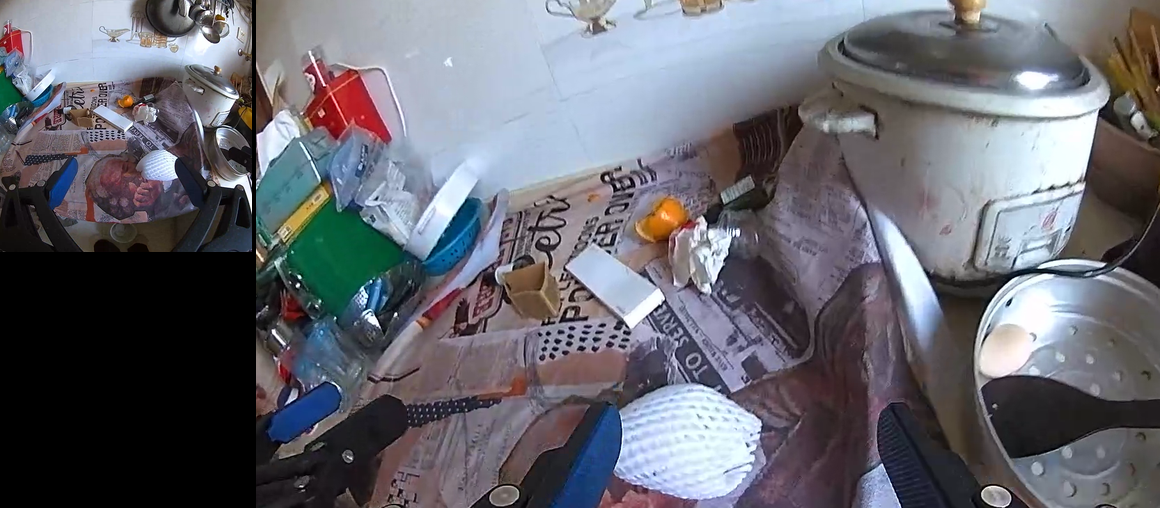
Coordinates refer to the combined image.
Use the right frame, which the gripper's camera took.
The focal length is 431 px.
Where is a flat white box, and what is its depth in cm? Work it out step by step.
Location: (616, 288)
Edges: (599, 303), (629, 266)
Span in the image = sqrt((629 - 599)**2 + (303 - 266)**2) = 48 px
Physical span ~ 5.2 cm
Distance = focal length * physical span / span in the image = 431 * 5.2 / 48 = 46.7 cm
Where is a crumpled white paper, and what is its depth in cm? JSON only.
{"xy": [699, 256], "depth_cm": 38.7}
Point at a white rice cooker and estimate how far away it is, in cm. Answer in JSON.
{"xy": [960, 141], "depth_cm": 23.8}
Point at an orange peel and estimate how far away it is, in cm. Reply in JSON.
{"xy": [660, 217], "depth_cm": 48.3}
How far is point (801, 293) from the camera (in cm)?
36.3
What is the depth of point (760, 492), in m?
0.287
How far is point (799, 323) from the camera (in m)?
0.385
